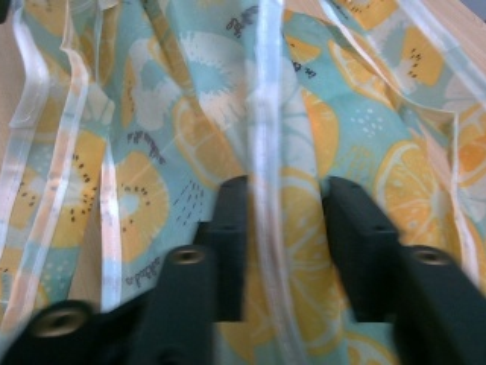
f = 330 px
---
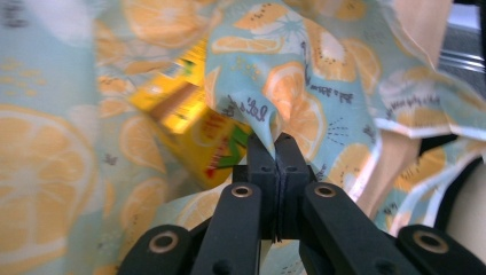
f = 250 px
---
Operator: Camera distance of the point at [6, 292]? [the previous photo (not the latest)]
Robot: around 150 millimeters
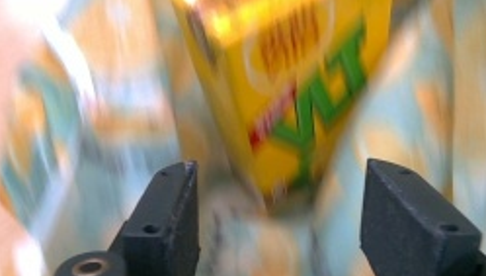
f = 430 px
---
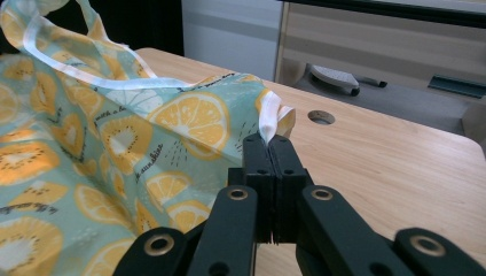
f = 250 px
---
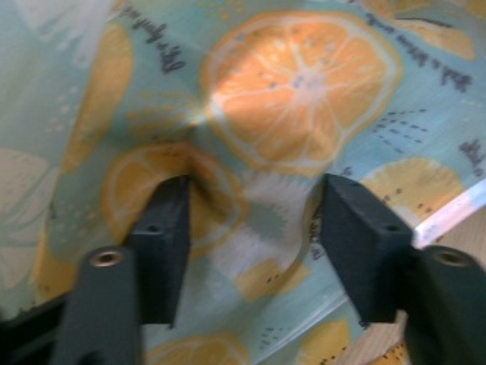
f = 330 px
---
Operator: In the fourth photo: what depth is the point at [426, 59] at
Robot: around 1157 millimeters
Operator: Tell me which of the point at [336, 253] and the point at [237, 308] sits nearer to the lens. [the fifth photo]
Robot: the point at [336, 253]
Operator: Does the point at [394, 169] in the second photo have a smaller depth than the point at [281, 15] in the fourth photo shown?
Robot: yes
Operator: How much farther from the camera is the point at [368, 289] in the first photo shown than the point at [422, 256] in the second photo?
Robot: 24 millimeters
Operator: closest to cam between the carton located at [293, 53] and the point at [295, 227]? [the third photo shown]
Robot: the carton located at [293, 53]
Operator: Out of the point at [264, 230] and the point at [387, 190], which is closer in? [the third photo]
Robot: the point at [387, 190]
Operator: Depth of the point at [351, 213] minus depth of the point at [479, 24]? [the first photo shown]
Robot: around -354 millimeters
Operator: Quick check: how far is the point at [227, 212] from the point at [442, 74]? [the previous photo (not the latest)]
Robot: around 1474 millimeters
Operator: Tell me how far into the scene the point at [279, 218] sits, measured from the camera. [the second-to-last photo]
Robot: around 81 millimeters
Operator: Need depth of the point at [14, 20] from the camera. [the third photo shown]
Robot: around 375 millimeters
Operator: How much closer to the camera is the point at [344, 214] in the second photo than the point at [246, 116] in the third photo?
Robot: 105 millimeters
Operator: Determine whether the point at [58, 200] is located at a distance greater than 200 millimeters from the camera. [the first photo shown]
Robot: no
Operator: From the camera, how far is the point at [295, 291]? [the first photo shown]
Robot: around 91 millimeters
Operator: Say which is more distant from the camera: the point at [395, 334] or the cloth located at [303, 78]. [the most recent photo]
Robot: the point at [395, 334]
